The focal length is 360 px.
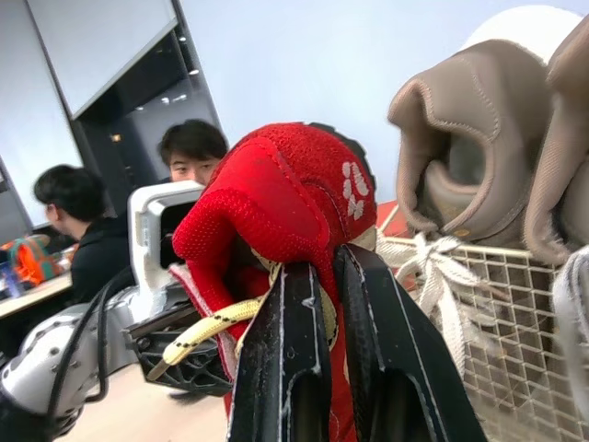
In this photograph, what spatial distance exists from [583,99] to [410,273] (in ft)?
0.440

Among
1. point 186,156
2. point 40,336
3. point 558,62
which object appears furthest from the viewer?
point 186,156

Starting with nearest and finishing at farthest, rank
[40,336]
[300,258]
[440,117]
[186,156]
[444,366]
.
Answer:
[444,366] < [300,258] < [440,117] < [40,336] < [186,156]

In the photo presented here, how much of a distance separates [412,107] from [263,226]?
0.151 meters

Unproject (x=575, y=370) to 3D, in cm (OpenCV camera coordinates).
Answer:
(12.4, 6.5, 15.5)

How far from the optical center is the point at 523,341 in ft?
0.677

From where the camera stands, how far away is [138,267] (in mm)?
218

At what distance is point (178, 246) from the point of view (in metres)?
0.097

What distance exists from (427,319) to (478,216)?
5.67 inches

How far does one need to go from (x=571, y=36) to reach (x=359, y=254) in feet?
0.395

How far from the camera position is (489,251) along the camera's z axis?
0.644 ft

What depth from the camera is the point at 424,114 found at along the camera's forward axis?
0.199 m

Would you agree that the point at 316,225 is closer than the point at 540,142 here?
Yes

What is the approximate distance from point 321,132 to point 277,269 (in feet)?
0.152

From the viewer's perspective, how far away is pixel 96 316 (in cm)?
26.1

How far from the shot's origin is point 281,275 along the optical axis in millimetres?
81

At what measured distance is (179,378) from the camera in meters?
0.172

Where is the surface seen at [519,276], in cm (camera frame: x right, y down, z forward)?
(12.0, 2.9, 18.7)

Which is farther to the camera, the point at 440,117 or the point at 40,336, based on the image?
the point at 40,336

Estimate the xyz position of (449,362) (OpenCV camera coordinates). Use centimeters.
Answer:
(2.7, 2.4, 6.1)

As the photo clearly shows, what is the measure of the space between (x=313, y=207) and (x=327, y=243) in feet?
0.033

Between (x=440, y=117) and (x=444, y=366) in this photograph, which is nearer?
(x=444, y=366)

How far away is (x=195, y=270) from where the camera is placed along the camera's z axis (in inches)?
3.94
